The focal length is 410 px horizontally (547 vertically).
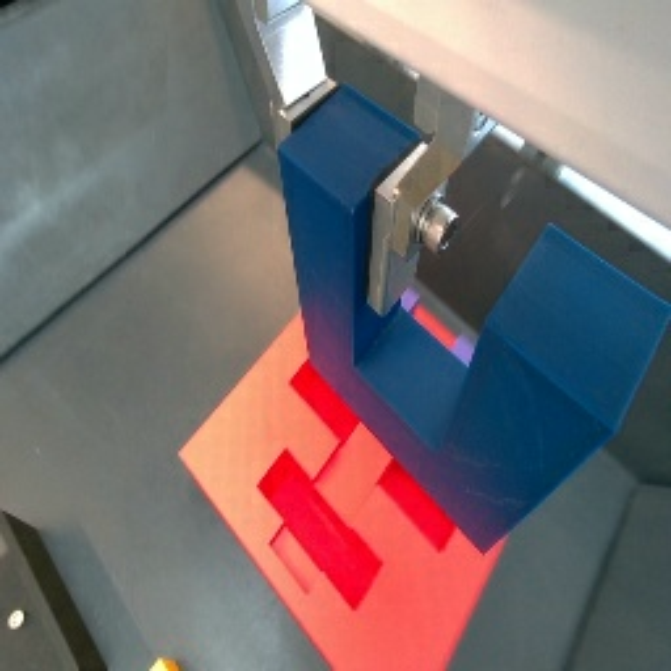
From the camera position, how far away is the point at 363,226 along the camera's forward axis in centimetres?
12.3

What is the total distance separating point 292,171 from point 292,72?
2.4 centimetres

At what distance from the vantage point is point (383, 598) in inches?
11.69

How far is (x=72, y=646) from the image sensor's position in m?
0.291

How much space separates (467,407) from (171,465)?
0.334 m

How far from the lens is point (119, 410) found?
40.8 cm

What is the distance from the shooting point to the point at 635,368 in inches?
3.45

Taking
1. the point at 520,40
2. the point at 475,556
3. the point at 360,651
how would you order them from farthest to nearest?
the point at 475,556
the point at 360,651
the point at 520,40

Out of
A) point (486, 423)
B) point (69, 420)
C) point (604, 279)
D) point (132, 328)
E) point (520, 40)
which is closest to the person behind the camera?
point (520, 40)

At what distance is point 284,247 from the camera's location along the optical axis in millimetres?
497

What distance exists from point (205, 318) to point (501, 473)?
0.379m

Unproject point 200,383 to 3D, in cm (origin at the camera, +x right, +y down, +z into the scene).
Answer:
(-13.2, 3.8, 42.2)

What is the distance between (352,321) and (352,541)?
8.95 inches

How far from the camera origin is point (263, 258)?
0.489m

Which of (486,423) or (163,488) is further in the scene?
(163,488)

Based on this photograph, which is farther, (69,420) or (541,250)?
(69,420)

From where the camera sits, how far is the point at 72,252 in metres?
0.453

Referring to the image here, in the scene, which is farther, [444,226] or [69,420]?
[69,420]

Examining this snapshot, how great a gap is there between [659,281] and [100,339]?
50.4cm

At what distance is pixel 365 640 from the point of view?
286mm

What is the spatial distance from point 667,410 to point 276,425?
1.063ft

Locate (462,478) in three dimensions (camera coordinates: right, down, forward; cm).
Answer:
(5.0, 4.0, 15.2)

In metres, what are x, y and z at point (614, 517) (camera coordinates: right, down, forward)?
(0.268, 0.128, 0.379)
